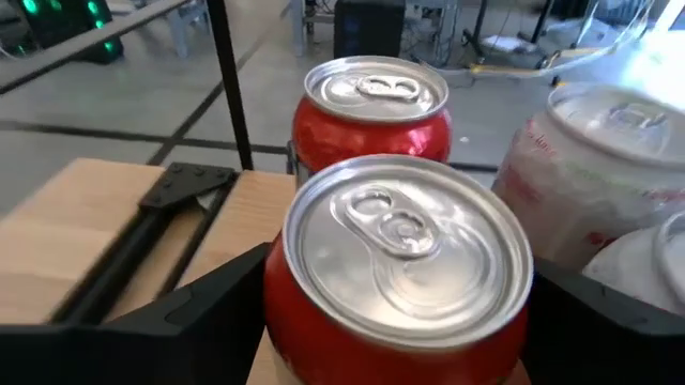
Which of point [406, 194] and point [253, 34] is at the front, depth-wise? Point [406, 194]
Which of point [0, 193] and point [350, 107] is at the front, depth-wise? Point [350, 107]
Which of point [360, 123] and point [222, 156] is at the front, depth-wise? Point [360, 123]
Work out how far point [222, 156] is from point [350, 107]. Answer in feet. 5.7 feet
Tell me the distance from the viewpoint to point [512, 63]. Answer in feet. 9.2 feet
Quick check: how far is point [0, 193] from point [512, 63]? Answer in feet. 10.9 feet
